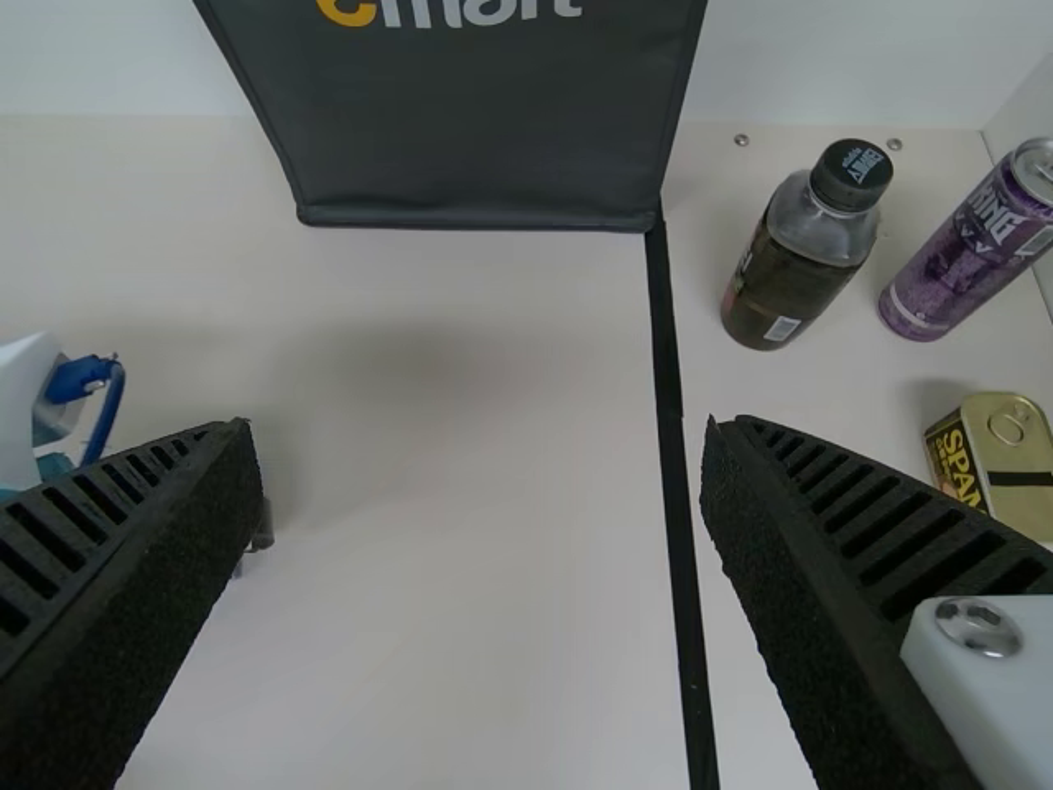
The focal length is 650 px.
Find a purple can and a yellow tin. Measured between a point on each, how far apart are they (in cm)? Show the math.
Purple can: pixel (979, 239), depth ≈ 40.6 cm
Yellow tin: pixel (1004, 453), depth ≈ 41.6 cm
Difference in the image plane ≈ 13.9 cm
Depth difference = 41.6 - 40.6 = 1.0 cm
Total distance = sqrt(difference in the image plane^2 + depth difference^2) = sqrt(13.9^2 + 1.0^2) = 13.9 cm
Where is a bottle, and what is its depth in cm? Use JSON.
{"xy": [802, 255], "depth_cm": 39.4}
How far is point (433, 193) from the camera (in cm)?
51.2
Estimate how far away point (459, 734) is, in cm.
38.4
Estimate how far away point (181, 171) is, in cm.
56.6
